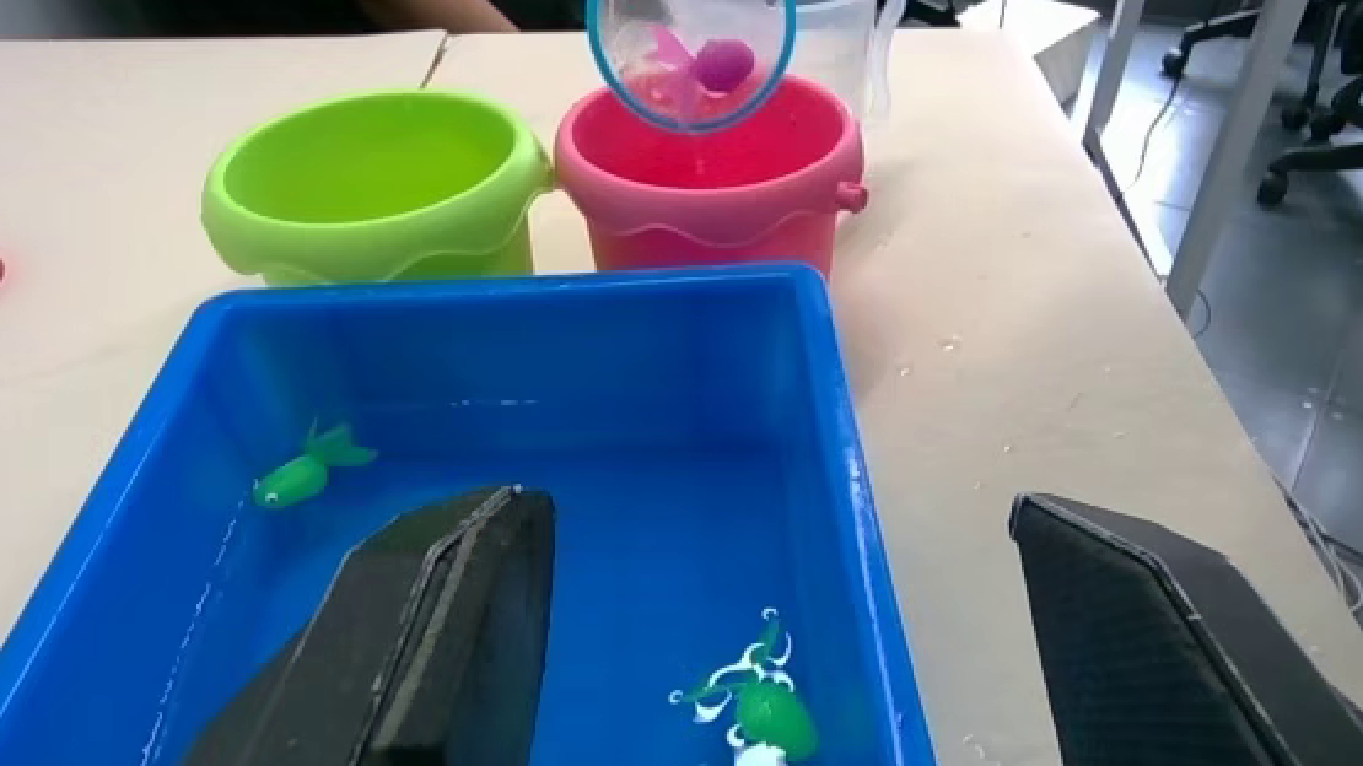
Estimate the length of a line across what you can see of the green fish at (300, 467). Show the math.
Actual span ≈ 3.7 cm
Edge pixels: (255, 495), (350, 439)
Span in the image = √((350 - 255)² + (495 - 439)²) = 110 px
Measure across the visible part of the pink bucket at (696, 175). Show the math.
Actual span ≈ 10.9 cm
Edge pixels: (556, 175), (860, 175)
Span in the image = 860 - 556 = 304 px
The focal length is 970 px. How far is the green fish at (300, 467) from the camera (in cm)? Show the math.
Depth = focal length · actual span / span in the image = 970 · 3.7 / 110 = 32.6 cm
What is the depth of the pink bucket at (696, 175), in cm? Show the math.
Depth = focal length · actual span / span in the image = 970 · 10.9 / 304 = 34.8 cm
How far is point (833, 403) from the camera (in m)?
0.27
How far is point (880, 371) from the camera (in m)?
0.40
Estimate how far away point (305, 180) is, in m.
0.37
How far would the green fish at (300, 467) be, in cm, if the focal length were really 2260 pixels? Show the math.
Depth = focal length · actual span / span in the image = 2260 · 3.7 / 110 = 76.0 cm
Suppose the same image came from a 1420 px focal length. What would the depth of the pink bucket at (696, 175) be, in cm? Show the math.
Depth = focal length · actual span / span in the image = 1420 · 10.9 / 304 = 50.9 cm
